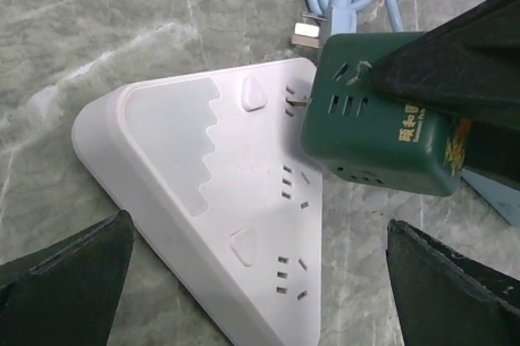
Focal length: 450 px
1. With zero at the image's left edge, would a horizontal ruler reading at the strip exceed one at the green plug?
no
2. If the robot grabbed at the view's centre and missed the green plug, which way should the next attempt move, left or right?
right
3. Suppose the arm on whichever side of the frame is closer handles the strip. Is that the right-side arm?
no
